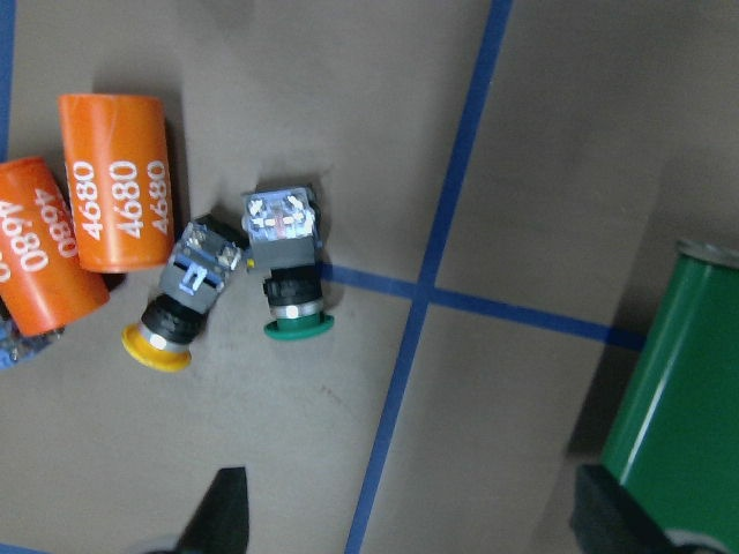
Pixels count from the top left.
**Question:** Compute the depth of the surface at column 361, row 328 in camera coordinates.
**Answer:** Its depth is about 0.312 m.

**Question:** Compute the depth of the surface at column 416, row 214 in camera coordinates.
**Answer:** Its depth is about 0.294 m.

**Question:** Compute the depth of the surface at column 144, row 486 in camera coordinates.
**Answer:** Its depth is about 0.341 m.

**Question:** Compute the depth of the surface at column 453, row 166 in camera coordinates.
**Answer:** Its depth is about 0.287 m.

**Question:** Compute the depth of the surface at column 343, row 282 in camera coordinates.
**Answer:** Its depth is about 0.305 m.

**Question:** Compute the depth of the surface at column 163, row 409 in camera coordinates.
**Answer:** Its depth is about 0.326 m.

